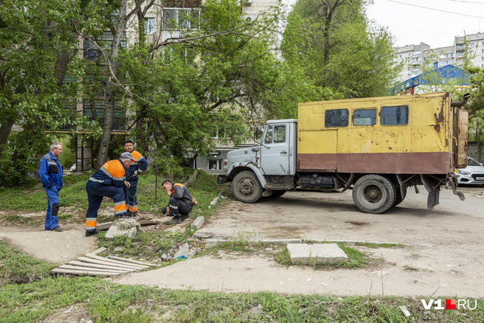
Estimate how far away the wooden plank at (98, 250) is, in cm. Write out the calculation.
Edge pixels: (91, 253), (106, 247)
Actual size ~ 27.4 cm
Size in pixels = sqrt((106 - 91)**2 + (253 - 247)**2) = 16 px
Focal length ~ 340 px
Distance from the camera = focal length * actual size / size in pixels = 340 * 27.4 / 16 = 582.2 cm
